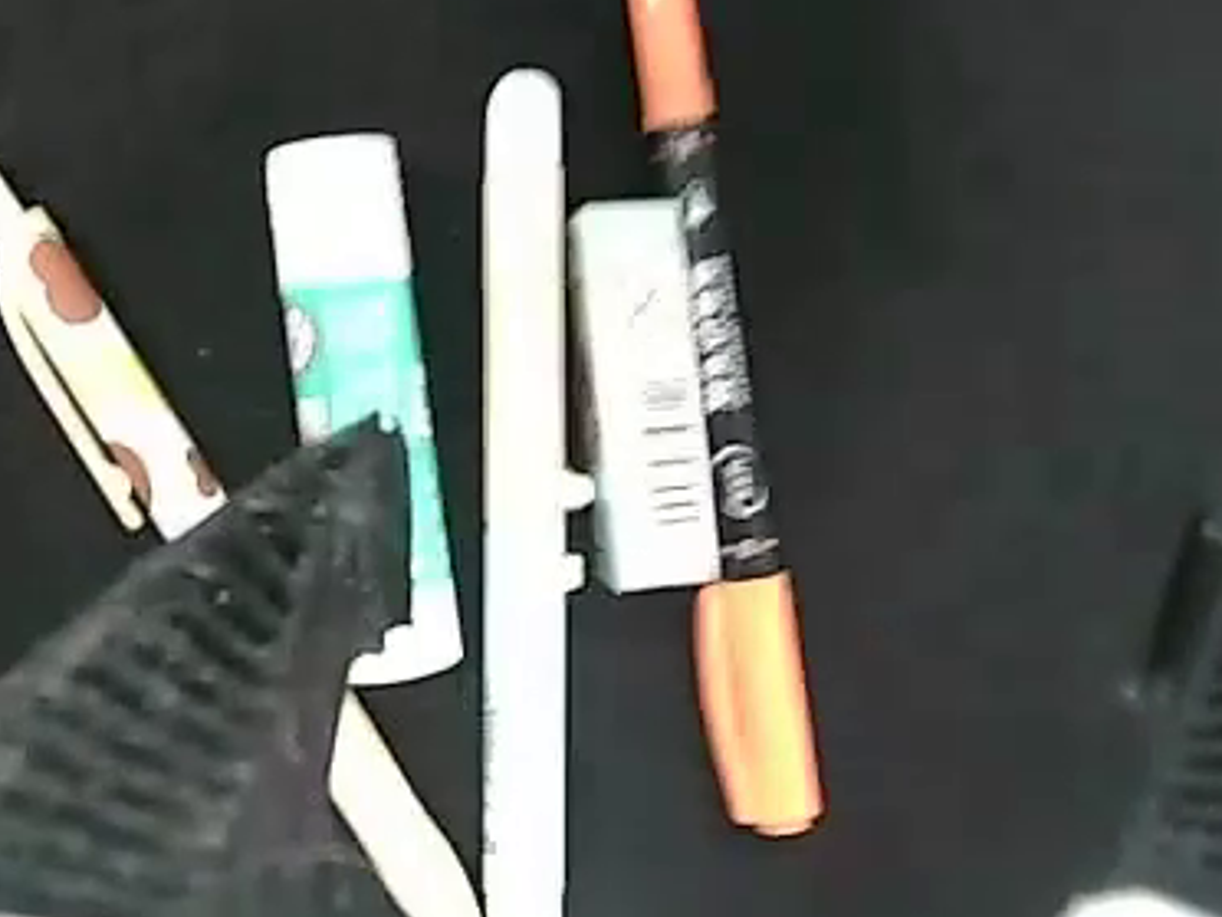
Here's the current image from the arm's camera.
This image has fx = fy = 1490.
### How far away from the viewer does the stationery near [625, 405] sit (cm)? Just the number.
23.5

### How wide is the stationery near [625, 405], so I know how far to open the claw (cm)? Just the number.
1.7

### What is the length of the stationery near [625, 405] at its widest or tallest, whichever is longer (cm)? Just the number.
6.1

